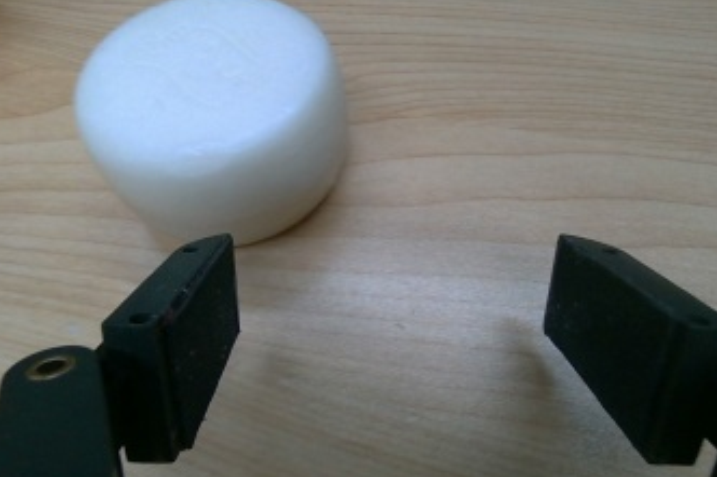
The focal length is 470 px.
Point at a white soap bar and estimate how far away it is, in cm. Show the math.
Location: (210, 96)
Edges: (96, 159), (340, 78)
Size in the image = √((340 − 96)² + (159 − 78)²) = 257 px
True size ≈ 5.9 cm
Distance = focal length × true size ÷ size in the image = 470 × 5.9 ÷ 257 = 10.8 cm
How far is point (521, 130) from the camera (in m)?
0.143
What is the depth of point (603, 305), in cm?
7.7
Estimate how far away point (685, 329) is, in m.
0.062
